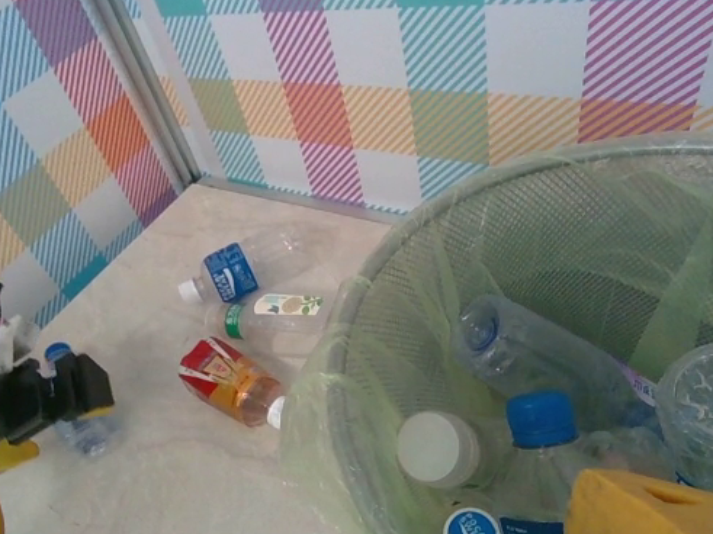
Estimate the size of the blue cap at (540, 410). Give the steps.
True size ≈ 2.6 cm
Endpoints: (538, 391), (544, 446)
Apparent size = sqrt((544 - 538)^2 + (446 - 391)^2) = 55 px
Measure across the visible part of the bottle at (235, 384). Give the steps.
True size ≈ 5.8 cm
Endpoints: (220, 409), (252, 359)
Apparent size = sqrt((252 - 220)^2 + (409 - 359)^2) = 59 px
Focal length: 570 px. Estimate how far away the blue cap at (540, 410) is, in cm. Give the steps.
Distance from the camera = focal length * true size / apparent size = 570 * 2.6 / 55 = 26.9 cm
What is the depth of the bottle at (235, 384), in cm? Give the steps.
Distance from the camera = focal length * true size / apparent size = 570 * 5.8 / 59 = 56.0 cm
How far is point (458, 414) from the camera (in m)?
0.342
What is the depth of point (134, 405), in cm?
64.1
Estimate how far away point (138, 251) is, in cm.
84.3
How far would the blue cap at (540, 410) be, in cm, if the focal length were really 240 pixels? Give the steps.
Distance from the camera = focal length * true size / apparent size = 240 * 2.6 / 55 = 11.3 cm
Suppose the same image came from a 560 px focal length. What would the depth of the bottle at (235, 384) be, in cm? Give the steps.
Distance from the camera = focal length * true size / apparent size = 560 * 5.8 / 59 = 55.1 cm
